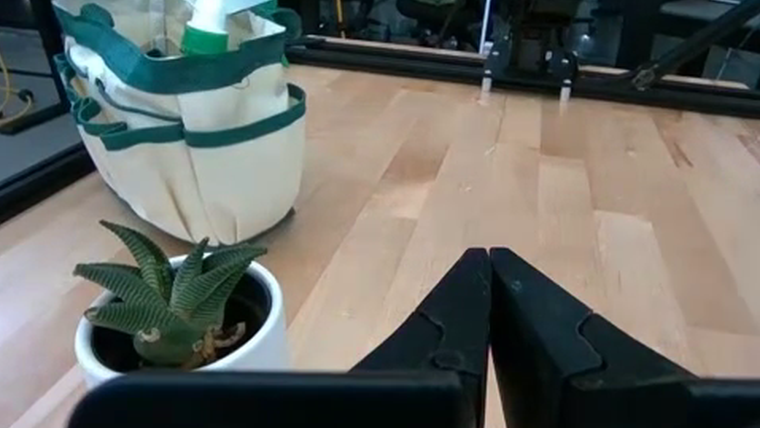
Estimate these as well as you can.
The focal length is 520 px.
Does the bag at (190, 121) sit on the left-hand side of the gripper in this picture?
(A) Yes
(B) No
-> (A)
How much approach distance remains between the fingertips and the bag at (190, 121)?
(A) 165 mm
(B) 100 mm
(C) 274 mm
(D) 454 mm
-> (A)
